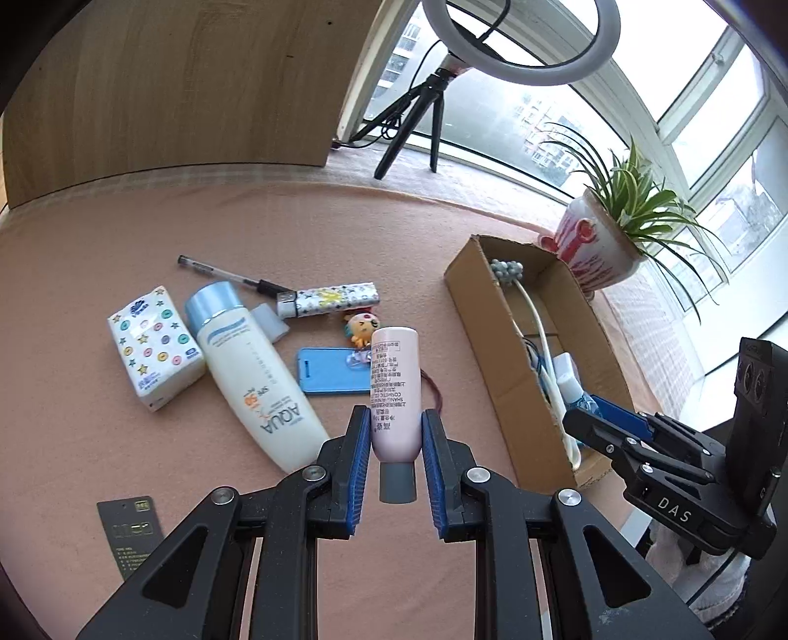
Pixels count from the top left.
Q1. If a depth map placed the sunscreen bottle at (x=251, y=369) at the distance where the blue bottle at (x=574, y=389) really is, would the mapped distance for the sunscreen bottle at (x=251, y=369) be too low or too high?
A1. too high

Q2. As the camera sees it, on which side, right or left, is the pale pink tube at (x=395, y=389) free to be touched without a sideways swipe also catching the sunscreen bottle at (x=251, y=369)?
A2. right

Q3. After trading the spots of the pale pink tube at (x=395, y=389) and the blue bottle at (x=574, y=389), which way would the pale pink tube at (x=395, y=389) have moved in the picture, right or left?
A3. right

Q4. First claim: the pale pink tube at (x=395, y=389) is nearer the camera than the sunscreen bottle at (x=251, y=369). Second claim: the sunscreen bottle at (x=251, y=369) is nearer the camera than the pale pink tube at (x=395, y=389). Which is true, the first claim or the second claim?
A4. the first claim

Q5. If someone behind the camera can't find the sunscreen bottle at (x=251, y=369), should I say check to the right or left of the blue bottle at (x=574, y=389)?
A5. left

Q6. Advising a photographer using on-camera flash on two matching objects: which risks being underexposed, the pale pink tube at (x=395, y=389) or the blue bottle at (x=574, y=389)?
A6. the blue bottle

